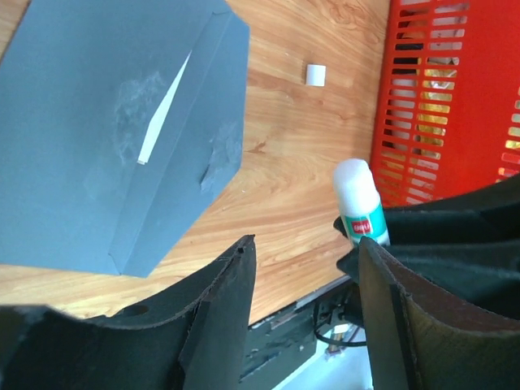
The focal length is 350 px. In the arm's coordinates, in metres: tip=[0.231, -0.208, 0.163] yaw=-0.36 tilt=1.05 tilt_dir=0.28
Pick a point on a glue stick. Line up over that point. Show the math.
Glue stick: at (361, 210)
Where the gripper would land: (117, 175)
Gap right in the picture ≈ 0.019 m
Gap up in the picture ≈ 0.011 m, ignoring height (the point only appears below the landing spot because of the viewpoint)
Picture right, in the arm's axes = (cos(yaw), sin(yaw)) = (cos(-0.36), sin(-0.36)) = (0.936, -0.352)
Picture up, in the arm's axes = (-sin(yaw), cos(yaw)) = (0.352, 0.936)
Move = gap right · picture right + gap up · picture up = 0.019 · (0.936, -0.352) + 0.011 · (0.352, 0.936) = (0.022, 0.004) m
New position = tip + move = (0.231, -0.208) + (0.022, 0.004) = (0.253, -0.204) m
Length of the move = √(0.022² + 0.004²) = 0.022 m
Lined up before moving (within 0.02 m)? 0.022 ≥ 0.02, so no
